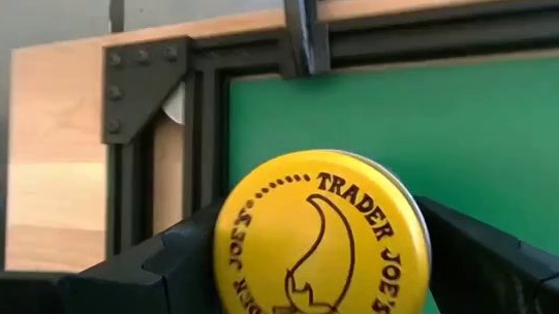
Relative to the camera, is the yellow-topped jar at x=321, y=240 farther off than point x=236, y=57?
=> No.
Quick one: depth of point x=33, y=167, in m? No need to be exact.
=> It's 0.25 meters away.
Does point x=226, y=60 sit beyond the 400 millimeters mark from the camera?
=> No.
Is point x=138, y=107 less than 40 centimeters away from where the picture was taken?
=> Yes.
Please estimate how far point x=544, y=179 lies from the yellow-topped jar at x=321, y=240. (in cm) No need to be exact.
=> 13 centimeters or so.
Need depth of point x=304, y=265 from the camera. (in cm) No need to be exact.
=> Approximately 7 centimeters.
